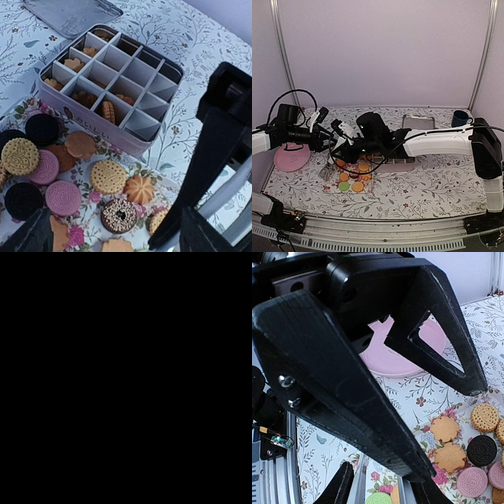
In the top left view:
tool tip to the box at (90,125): 21 centimetres.
